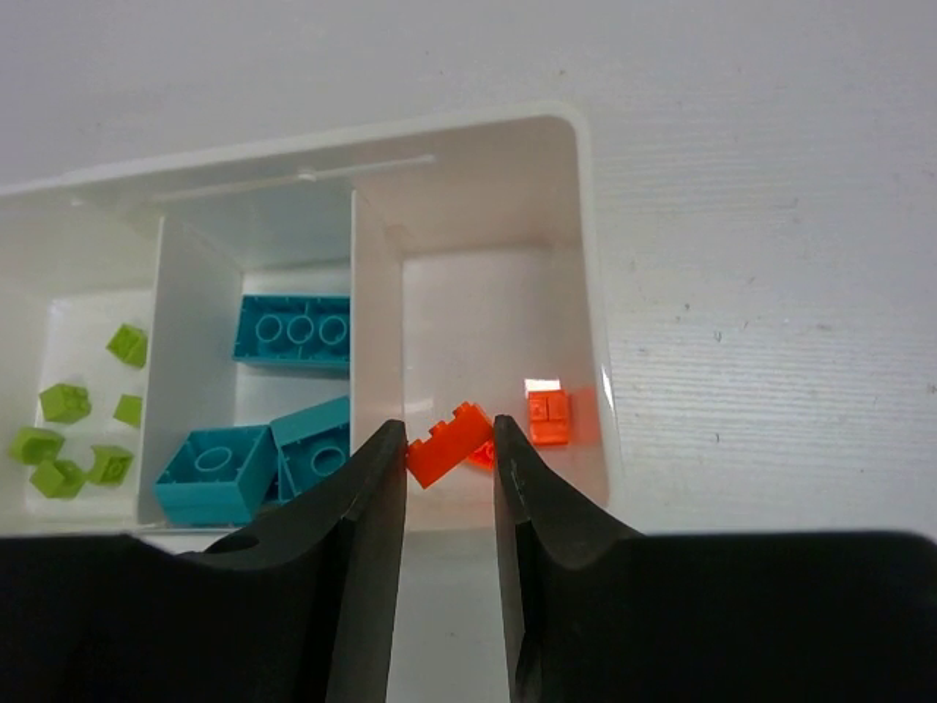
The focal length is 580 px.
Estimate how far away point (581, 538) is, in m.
0.073
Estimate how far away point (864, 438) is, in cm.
23.5
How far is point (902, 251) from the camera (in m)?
0.248
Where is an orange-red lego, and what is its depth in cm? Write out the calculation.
Position in the image: (454, 438)
Edge pixels: (435, 424), (461, 462)
Span in pixels = √((461 - 435)² + (462 - 424)²) = 46 px
Physical span ≈ 1.1 cm
Depth = focal length × physical span / span in pixels = 580 × 1.1 / 46 = 13.9 cm
